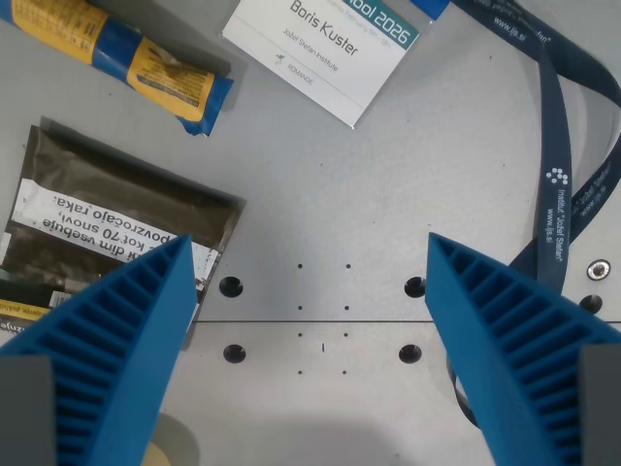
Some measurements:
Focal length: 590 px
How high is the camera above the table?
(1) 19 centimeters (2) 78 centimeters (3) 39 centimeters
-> 3
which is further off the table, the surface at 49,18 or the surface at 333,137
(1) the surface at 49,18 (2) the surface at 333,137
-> 1
